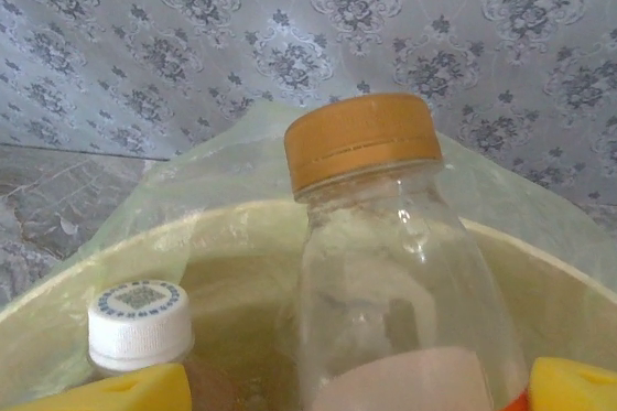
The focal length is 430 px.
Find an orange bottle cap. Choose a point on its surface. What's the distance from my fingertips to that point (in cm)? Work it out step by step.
Where the fingertips would meet: at (358, 381), depth ≈ 9.3 cm
Orange bottle cap: at (368, 130), depth ≈ 9.2 cm
Forward = object depth - fingertip depth = 9.2 - 9.3 = -0.1 cm
Right of the fingertips ≈ 0.2 cm
Down from the fingertips ≈ -5.4 cm
Total distance = sqrt(forward^2 + right^2 + down^2) = sqrt((-0.1)^2 + 0.2^2 + (-5.4)^2) = 5.4 cm
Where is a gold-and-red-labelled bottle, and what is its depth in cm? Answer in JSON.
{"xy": [414, 375], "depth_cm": 8.4}
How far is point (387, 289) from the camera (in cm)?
9.0
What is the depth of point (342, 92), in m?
0.372
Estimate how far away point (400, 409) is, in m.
0.082
